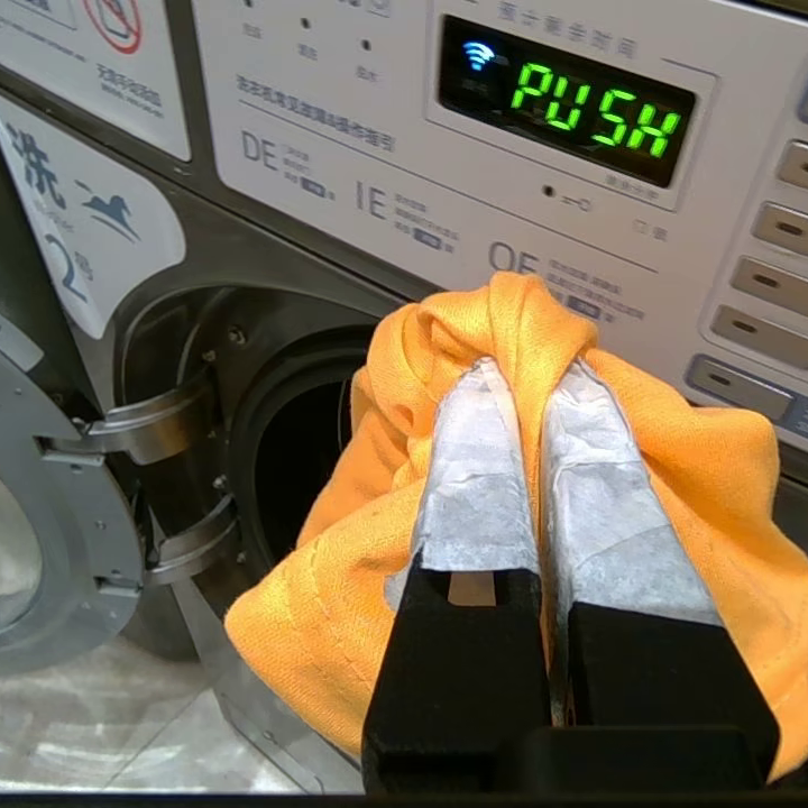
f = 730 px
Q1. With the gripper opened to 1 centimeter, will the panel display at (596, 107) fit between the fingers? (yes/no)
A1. no

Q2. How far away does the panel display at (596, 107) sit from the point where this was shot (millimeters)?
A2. Around 179 millimeters.

